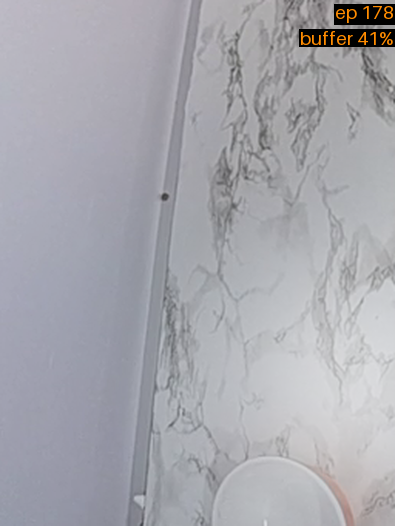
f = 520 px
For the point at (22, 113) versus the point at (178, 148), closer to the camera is the point at (22, 113).
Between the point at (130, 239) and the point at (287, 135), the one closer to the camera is the point at (287, 135).
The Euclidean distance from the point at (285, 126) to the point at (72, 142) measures 217 mm.
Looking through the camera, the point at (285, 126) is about 471 mm away.
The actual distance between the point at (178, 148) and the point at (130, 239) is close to 117 mm.
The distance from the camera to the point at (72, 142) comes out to 512 mm.
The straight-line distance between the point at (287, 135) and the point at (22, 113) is 256 mm.
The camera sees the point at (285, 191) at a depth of 461 mm.
